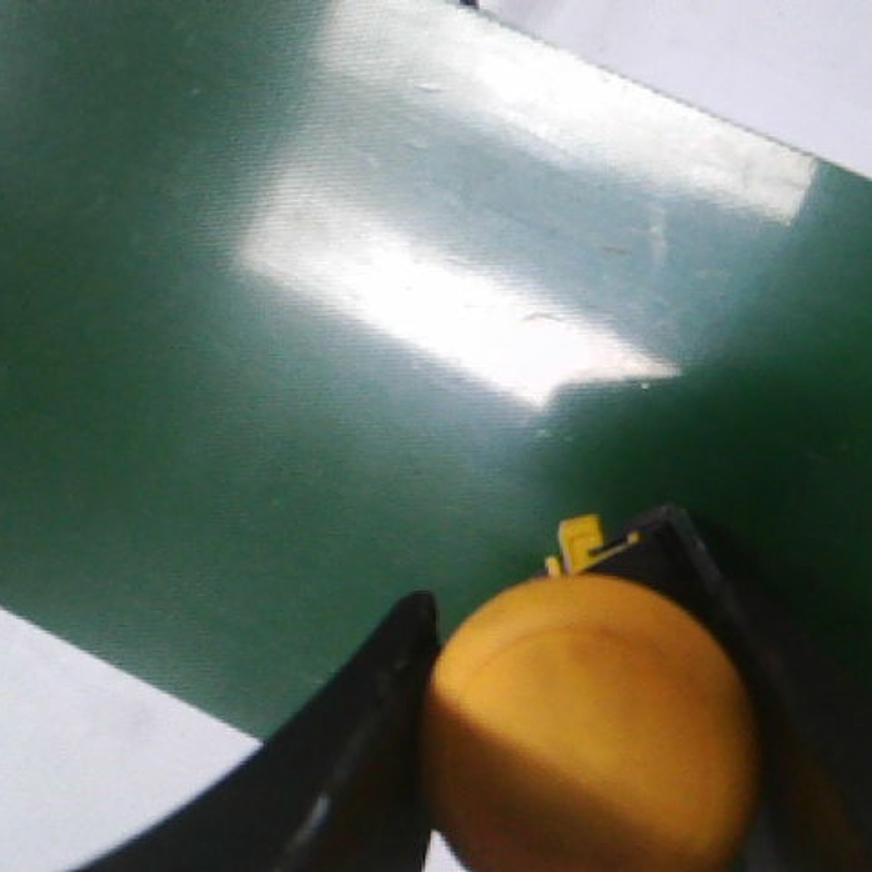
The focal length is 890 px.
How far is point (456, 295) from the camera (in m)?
0.173
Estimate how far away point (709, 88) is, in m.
0.242
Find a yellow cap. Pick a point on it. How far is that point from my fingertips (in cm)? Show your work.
Where the fingertips would meet: pixel (591, 660), depth ≈ 11.7 cm
Yellow cap: pixel (587, 740), depth ≈ 8.5 cm
Forward = object depth - fingertip depth = 8.5 - 11.7 = -3.2 cm
Right of the fingertips ≈ -0.1 cm
Down from the fingertips ≈ -0.1 cm
Distance = √(forward² + right² + down²) = √((-3.2)² + (-0.1)² + (-0.1)²) = 3.2 cm
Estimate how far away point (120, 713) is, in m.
0.251
